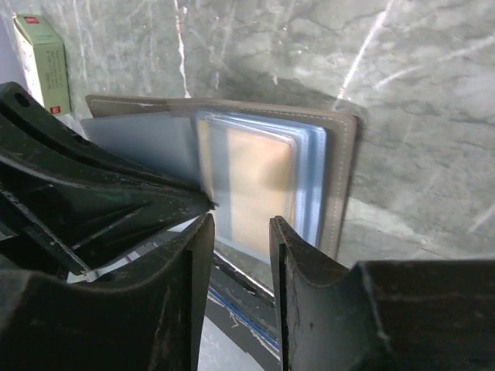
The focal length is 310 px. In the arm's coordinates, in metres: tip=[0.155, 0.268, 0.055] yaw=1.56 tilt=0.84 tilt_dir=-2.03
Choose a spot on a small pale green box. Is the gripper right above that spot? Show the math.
Small pale green box: pixel (42, 49)
Going straight down, the gripper lands at: (282, 196)
Offset right in the picture ≈ -0.346 m
Offset up in the picture ≈ 0.040 m
Picture right, in the arm's axes = (cos(yaw), sin(yaw)) = (cos(1.56), sin(1.56)) = (0.011, 1.000)
Picture up, in the arm's axes = (-sin(yaw), cos(yaw)) = (-1.000, 0.011)
Move = offset right × picture right + offset up × picture up = -0.346 × (0.011, 1.000) + 0.040 × (-1.000, 0.011) = (-0.044, -0.346) m
New position = tip + move = (0.155, 0.268) + (-0.044, -0.346) = (0.111, -0.078) m
Distance to move = √((-0.044)² + (-0.346)²) = 0.349 m
Lined up (within 0.02 m)? 0.349 ≥ 0.02, so no
